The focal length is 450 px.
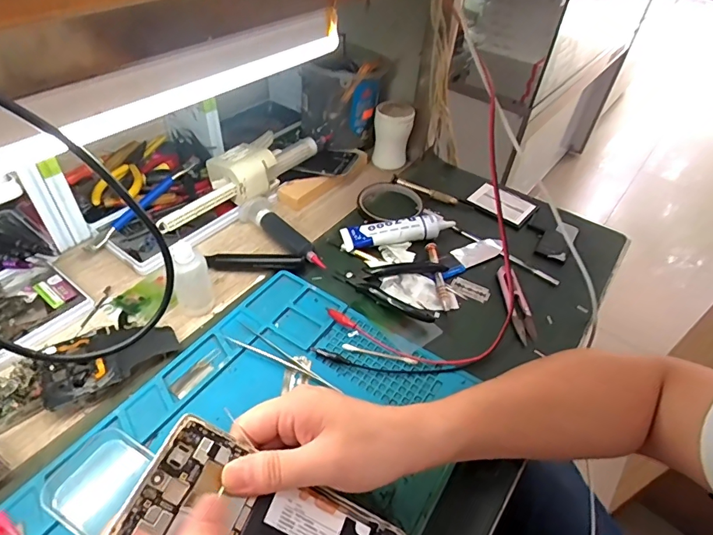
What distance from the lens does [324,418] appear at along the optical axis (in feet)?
0.887

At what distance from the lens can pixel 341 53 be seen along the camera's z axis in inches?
25.68

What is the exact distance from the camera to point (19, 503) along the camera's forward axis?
31.2cm

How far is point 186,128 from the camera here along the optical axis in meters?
0.608

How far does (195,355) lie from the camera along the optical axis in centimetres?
41.2

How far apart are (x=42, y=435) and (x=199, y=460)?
0.183m

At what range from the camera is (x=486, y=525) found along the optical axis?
0.330 meters

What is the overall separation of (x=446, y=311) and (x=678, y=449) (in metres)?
0.217

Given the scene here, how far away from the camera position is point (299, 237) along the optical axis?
510mm

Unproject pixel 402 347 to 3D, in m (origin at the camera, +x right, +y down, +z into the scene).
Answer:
(0.044, 0.076, 0.430)

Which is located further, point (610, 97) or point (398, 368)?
point (610, 97)

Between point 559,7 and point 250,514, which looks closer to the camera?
point 250,514

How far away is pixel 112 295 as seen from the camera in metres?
0.464

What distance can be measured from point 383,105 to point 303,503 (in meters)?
0.528

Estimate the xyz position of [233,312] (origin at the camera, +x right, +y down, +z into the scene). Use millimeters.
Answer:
(-123, 44, 449)

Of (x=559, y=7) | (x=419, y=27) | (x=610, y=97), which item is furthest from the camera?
(x=610, y=97)

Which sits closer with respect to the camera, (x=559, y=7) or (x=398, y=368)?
(x=398, y=368)

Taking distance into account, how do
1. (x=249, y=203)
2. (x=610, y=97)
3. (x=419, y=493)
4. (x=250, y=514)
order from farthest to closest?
1. (x=610, y=97)
2. (x=249, y=203)
3. (x=419, y=493)
4. (x=250, y=514)

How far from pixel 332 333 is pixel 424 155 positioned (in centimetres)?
35.4

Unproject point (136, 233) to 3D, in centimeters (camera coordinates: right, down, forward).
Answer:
(-25.8, -3.9, 52.9)

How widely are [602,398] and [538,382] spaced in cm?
4.9

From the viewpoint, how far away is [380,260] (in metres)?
0.514

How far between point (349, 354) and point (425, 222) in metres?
0.194
